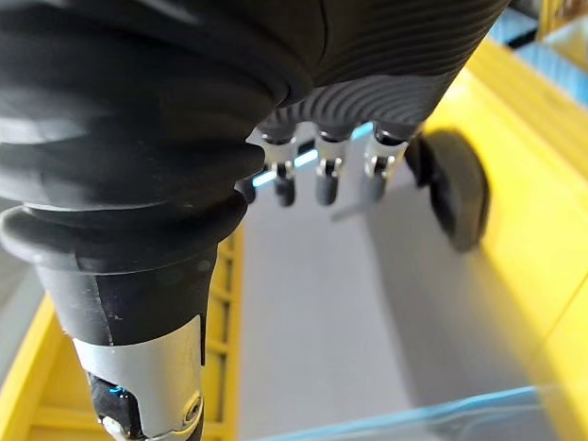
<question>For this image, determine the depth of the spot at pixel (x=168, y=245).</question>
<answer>58 mm</answer>
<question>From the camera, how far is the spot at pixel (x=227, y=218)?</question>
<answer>68 mm</answer>
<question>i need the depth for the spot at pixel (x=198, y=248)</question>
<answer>63 mm</answer>
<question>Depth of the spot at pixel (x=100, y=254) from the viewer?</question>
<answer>54 mm</answer>
